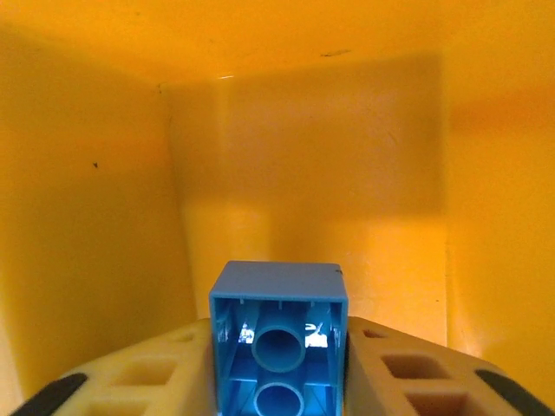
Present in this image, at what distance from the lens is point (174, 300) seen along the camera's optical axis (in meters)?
0.123

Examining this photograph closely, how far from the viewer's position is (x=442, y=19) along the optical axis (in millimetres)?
91

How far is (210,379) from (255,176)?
7.0 cm

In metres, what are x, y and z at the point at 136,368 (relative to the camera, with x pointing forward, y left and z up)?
(0.070, 0.028, -0.033)

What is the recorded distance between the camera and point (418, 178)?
11.8 cm

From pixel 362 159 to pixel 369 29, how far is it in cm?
4.1

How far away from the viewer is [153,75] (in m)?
0.112

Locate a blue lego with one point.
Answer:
[277, 299]

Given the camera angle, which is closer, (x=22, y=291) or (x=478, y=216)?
(x=22, y=291)

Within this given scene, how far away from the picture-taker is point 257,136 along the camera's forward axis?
0.400 feet

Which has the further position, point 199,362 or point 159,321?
point 159,321

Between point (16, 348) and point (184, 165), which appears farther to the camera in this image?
point (184, 165)

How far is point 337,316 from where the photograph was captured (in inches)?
2.99

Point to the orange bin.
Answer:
(95,226)

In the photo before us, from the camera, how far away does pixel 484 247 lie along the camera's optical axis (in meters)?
0.103

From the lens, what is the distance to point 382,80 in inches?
4.44

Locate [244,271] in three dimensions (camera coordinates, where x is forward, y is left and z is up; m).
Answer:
(0.084, 0.007, -0.015)

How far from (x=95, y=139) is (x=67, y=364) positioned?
0.184 ft
